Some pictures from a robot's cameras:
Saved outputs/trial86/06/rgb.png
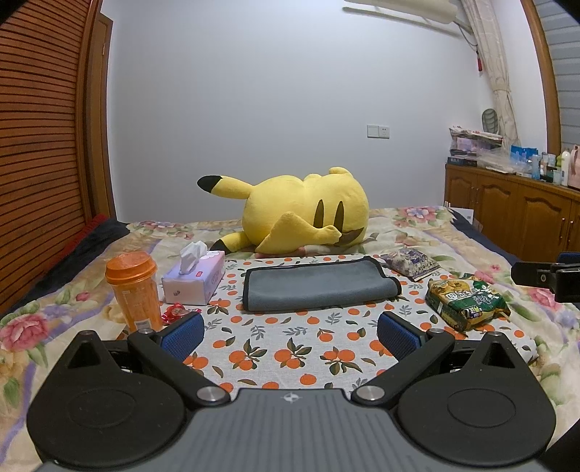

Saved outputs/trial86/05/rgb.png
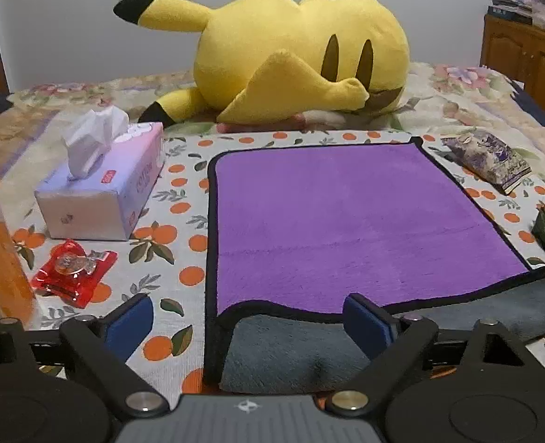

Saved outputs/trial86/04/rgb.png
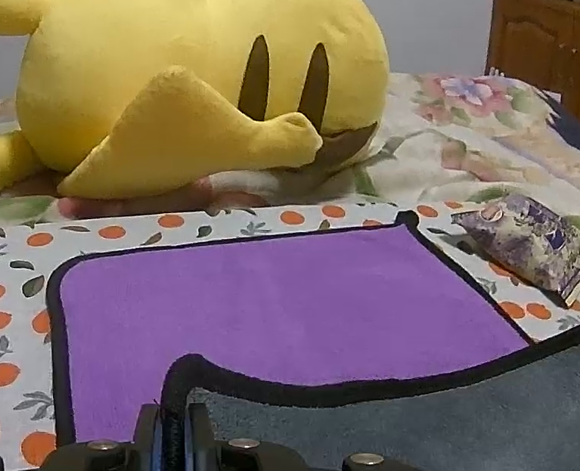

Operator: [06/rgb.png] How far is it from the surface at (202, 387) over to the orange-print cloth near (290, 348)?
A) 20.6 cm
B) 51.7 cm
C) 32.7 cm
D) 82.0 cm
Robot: C)
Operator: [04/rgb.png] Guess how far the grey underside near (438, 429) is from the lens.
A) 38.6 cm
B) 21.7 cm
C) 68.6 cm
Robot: B)
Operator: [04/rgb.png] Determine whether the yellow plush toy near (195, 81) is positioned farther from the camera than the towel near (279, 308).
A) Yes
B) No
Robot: A)
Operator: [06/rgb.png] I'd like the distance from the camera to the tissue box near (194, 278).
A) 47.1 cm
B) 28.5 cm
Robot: A)
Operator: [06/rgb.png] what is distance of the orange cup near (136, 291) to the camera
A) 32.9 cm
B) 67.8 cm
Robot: A)
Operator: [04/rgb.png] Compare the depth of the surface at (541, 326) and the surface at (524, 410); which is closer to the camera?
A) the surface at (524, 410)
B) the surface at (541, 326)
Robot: A)
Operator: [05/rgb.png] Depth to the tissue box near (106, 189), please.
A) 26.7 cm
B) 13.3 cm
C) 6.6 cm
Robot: A)
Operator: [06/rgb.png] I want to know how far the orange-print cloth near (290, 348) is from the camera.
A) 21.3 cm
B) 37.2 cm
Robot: B)
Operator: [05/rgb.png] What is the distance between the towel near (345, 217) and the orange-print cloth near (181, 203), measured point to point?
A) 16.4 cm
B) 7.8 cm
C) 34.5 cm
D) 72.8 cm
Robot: A)
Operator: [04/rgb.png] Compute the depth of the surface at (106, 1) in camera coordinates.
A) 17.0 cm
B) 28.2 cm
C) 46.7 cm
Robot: C)
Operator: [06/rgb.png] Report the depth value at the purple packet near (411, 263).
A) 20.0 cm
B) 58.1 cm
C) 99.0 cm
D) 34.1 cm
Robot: B)
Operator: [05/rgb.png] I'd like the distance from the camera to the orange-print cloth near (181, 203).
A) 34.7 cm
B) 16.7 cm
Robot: A)
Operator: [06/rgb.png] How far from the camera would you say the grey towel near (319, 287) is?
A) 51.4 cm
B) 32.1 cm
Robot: A)
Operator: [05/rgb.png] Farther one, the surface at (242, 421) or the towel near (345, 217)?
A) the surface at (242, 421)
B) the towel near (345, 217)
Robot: B)
